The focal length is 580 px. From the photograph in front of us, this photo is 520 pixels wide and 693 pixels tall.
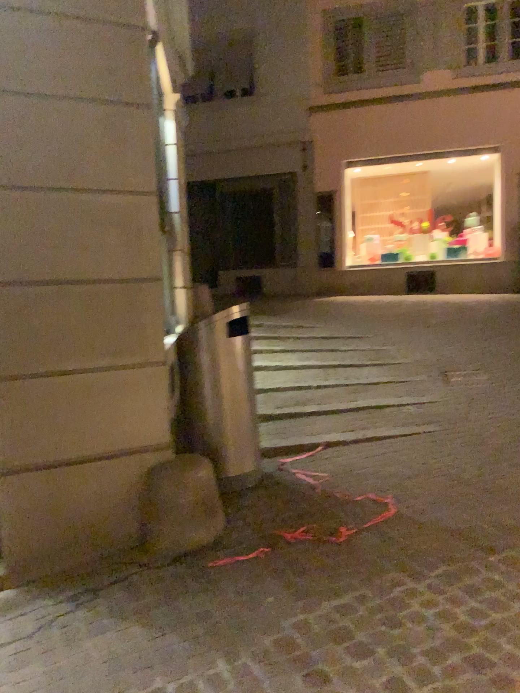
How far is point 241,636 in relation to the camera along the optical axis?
7.70 ft

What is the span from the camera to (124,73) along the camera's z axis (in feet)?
10.1

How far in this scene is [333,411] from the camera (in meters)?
4.88

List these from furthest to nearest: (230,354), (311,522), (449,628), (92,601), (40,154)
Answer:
(230,354) > (311,522) > (40,154) > (92,601) > (449,628)

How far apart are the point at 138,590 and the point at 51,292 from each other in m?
1.55

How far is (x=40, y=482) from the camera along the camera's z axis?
302 centimetres

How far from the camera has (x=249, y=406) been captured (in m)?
3.75

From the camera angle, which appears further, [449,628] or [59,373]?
[59,373]

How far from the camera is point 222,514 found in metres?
3.37

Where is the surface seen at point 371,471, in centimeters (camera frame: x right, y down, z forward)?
(73, 87, 378)

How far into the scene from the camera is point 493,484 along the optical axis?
133 inches

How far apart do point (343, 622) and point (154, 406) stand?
1528 mm

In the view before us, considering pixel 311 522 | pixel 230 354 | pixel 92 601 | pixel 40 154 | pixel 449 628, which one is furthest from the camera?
pixel 230 354

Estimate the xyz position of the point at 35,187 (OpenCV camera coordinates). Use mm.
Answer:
(-1134, -771, 2924)

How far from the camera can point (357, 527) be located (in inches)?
122

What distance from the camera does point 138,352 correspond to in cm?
321

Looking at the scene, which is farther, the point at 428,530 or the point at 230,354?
the point at 230,354

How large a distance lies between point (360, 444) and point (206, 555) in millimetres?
1636

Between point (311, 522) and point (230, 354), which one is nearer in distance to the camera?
point (311, 522)

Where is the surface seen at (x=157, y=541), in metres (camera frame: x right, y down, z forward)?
(-0.55, 1.10, 3.14)

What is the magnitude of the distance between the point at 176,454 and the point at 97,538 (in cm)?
62

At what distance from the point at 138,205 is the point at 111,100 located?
0.56m

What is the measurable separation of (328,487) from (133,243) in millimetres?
1882
